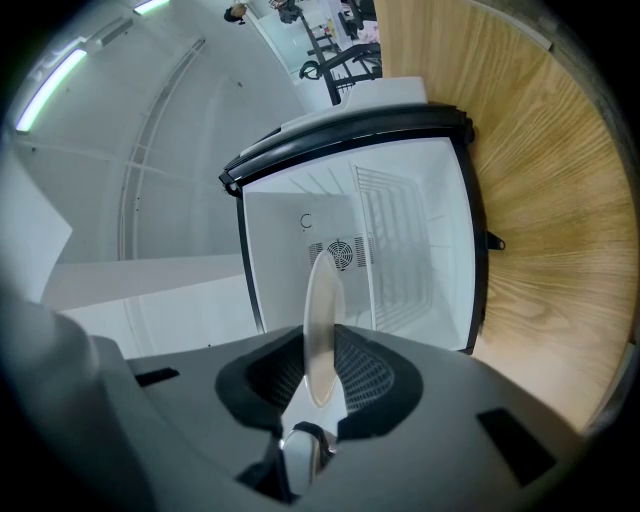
What is the depth value of pixel column 416, row 245?
A) 374 mm
B) 184 mm
C) 91 mm
-> A
Is the separation between pixel column 328, row 335 and the camera under 60 mm?
A) Yes
B) No
-> B
Who is nearer to the camera, pixel column 211, row 311 or pixel column 295, row 138?
A) pixel column 295, row 138
B) pixel column 211, row 311
-> A
I want the one farther from the camera, pixel column 254, row 263 or pixel column 234, row 126.
A) pixel column 234, row 126
B) pixel column 254, row 263
-> A
What distance separates pixel column 216, row 213 from the camera?
A) 1705 mm
B) 1207 mm
C) 3401 mm
D) 2408 mm
-> D
